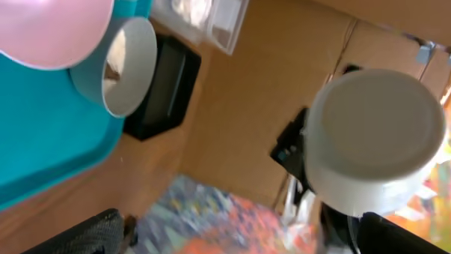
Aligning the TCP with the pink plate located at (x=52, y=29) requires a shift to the left.
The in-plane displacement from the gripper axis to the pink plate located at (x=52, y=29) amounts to 15 cm to the left and 6 cm up.
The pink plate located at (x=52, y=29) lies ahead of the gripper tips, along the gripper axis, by 14 cm.
